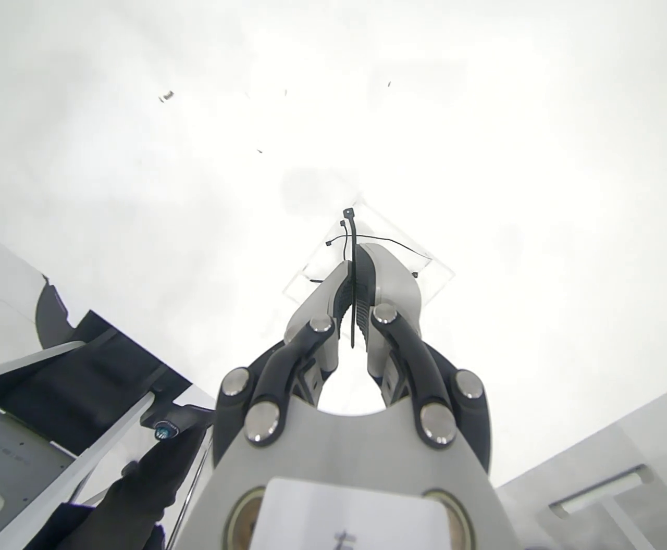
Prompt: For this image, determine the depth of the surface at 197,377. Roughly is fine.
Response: 10 inches

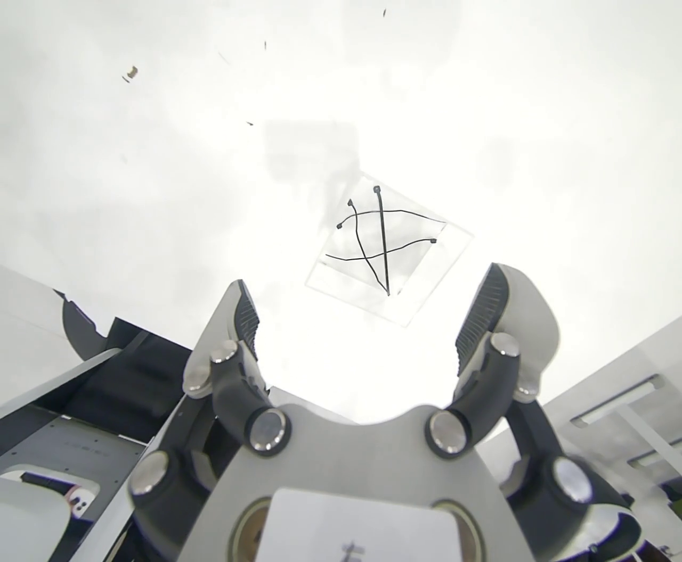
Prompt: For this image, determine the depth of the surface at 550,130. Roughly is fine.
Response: 7 inches

